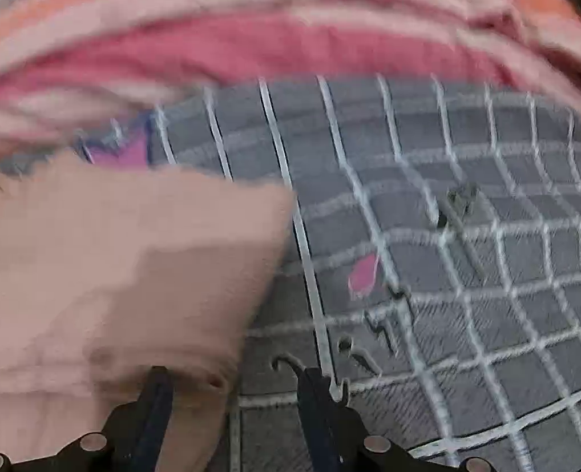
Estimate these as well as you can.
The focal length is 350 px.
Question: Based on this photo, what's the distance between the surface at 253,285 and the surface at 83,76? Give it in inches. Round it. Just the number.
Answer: 10

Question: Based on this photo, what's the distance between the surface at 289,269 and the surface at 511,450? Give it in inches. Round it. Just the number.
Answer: 6

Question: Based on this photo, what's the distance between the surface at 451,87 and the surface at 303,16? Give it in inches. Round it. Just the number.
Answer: 5

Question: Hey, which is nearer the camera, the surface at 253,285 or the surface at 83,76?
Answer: surface at 253,285

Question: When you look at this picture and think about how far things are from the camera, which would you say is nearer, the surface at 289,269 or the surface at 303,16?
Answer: surface at 289,269

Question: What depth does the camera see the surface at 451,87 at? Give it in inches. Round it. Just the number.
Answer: 9

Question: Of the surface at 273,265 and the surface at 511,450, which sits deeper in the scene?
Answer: surface at 273,265

